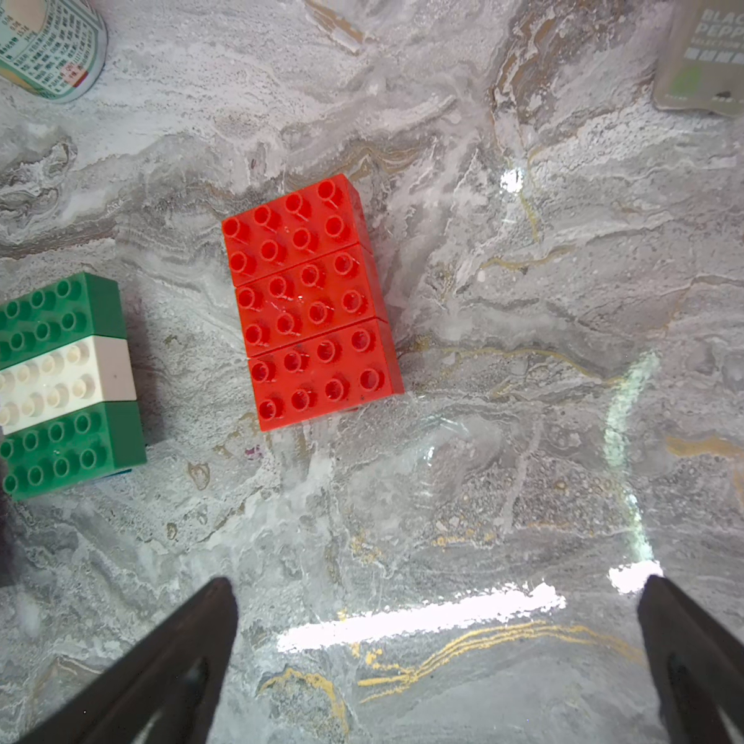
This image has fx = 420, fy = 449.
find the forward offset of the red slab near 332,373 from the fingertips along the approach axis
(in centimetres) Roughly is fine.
10 cm
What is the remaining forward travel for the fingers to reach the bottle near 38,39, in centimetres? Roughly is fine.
22 cm
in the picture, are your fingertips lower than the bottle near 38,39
yes
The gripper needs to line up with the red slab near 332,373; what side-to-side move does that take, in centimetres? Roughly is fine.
5 cm to the left
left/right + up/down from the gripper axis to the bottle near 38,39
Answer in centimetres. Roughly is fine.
22 cm to the left / 14 cm up
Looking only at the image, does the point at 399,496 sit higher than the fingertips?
yes
